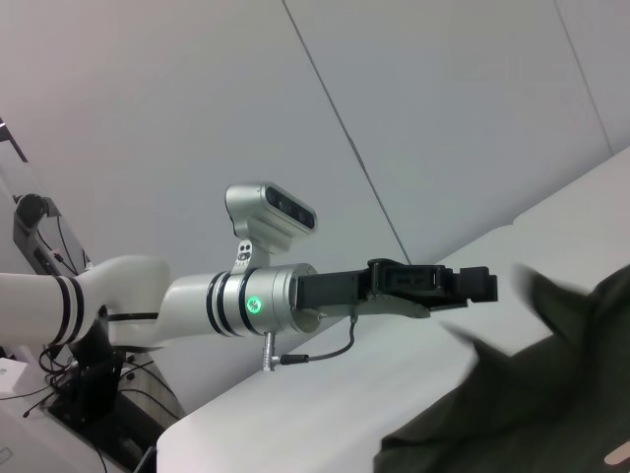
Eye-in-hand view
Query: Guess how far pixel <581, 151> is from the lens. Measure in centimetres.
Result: It's 95.3 cm away.
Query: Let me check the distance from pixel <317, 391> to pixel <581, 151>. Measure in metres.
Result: It's about 0.578 m.
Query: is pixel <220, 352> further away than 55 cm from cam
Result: Yes
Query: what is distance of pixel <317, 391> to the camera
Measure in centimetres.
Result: 71.3 cm from the camera.
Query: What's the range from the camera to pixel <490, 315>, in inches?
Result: I'd say 26.5 in.
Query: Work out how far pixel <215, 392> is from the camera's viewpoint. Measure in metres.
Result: It's about 0.871 m away.
